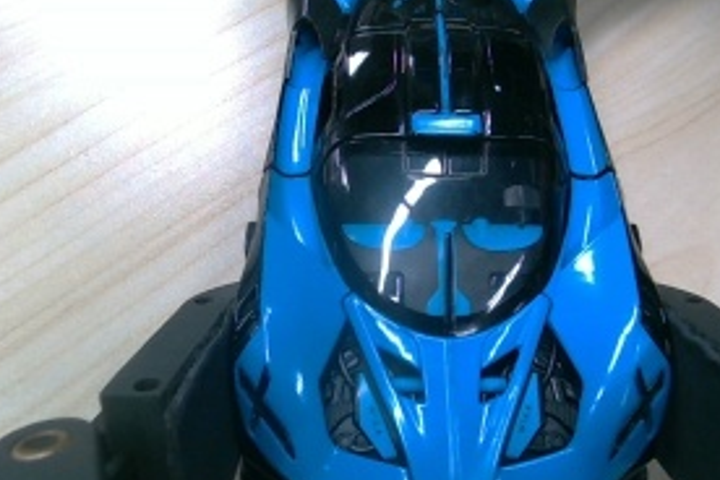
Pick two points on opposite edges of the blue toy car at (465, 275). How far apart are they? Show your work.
True span ≈ 5.9 cm
Edge pixels: (246, 275), (648, 275)
Span in the image = 648 − 246 = 402 px
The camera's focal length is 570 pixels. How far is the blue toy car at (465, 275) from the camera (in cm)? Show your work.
Depth = focal length × true span / span in the image = 570 × 5.9 / 402 = 8.4 cm
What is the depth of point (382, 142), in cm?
8.5
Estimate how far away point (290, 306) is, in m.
0.080
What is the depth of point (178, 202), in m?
0.130
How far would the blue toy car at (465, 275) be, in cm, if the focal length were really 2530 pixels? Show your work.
Depth = focal length × true span / span in the image = 2530 × 5.9 / 402 = 37.1 cm
